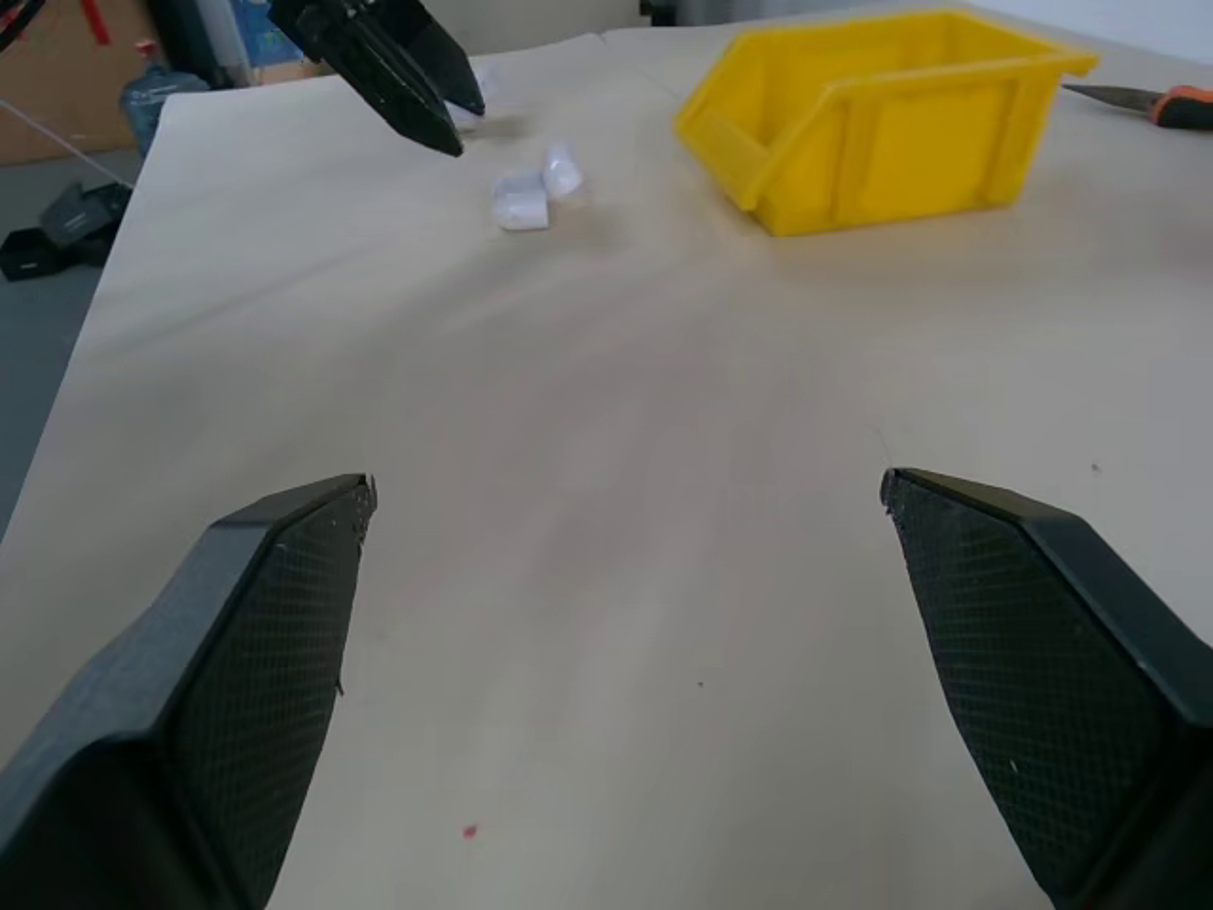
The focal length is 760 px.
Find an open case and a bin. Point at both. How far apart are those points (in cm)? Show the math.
Open case: at (533, 190), depth ≈ 42.4 cm
Bin: at (872, 114), depth ≈ 35.7 cm
Difference in the image plane ≈ 16.7 cm
Depth difference = 42.4 - 35.7 = 6.7 cm
Straight-line distance = sqrt(difference in the image plane^2 + depth difference^2) = sqrt(16.7^2 + 6.7^2) = 18.0 cm
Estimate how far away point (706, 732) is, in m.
0.186
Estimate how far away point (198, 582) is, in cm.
6.7
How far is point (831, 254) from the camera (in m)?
0.380
